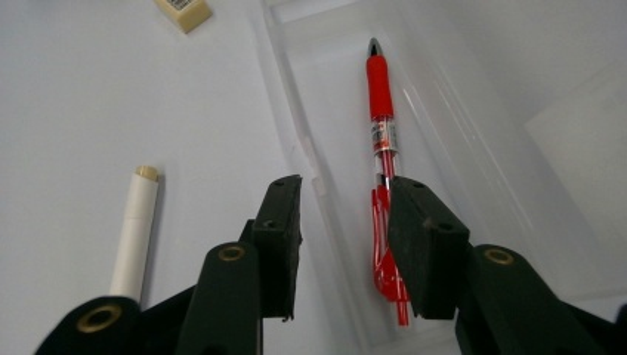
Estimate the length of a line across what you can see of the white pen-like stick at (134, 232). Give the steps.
Physical span ≈ 1.2 cm
Opposite edges: (121, 230), (148, 235)
Span in the image = √((148 - 121)² + (235 - 230)²) = 27 px
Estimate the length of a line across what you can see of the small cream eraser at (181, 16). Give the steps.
Physical span ≈ 2.7 cm
Opposite edges: (166, 16), (210, 16)
Span in the image = 210 - 166 = 44 px
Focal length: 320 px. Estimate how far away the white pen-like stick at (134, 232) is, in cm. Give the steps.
Distance from the camera = focal length · physical span / span in the image = 320 · 1.2 / 27 = 14.2 cm
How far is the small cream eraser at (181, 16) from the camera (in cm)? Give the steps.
Distance from the camera = focal length · physical span / span in the image = 320 · 2.7 / 44 = 19.6 cm
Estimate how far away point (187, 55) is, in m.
0.202
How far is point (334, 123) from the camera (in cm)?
17.0
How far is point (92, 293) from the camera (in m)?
0.150
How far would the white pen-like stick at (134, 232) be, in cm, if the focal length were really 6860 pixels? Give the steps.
Distance from the camera = focal length · physical span / span in the image = 6860 · 1.2 / 27 = 304.9 cm
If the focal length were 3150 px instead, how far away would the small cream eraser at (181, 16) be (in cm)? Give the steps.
Distance from the camera = focal length · physical span / span in the image = 3150 · 2.7 / 44 = 193.3 cm
